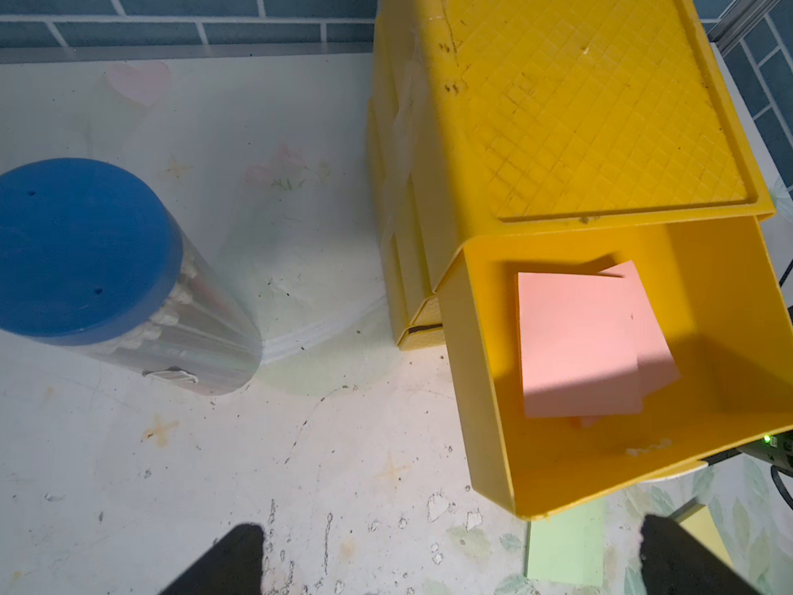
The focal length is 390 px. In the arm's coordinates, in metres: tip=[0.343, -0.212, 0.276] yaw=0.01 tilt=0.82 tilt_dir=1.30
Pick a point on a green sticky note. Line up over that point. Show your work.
Green sticky note: pixel (567, 537)
Spot straight below the gripper: (364, 464)
Gap right in the image ~ 0.188 m
Gap up in the image ~ -0.062 m
Image right, in the arm's axes = (cos(yaw), sin(yaw)) = (cos(0.01), sin(0.01)) = (1.000, 0.010)
Image up, in the arm's axes = (-sin(yaw), cos(yaw)) = (-0.010, 1.000)
Move = gap right * image right + gap up * image up = 0.188 * (1.000, 0.010) + (-0.062) * (-0.010, 1.000) = (0.189, -0.060) m
New position = tip + move = (0.343, -0.212) + (0.189, -0.060) = (0.532, -0.272) m
Distance to move = sqrt(0.189**2 + (-0.060)**2) = 0.198 m
Lined up already (within 0.02 m)? 0.198 >= 0.02, so no
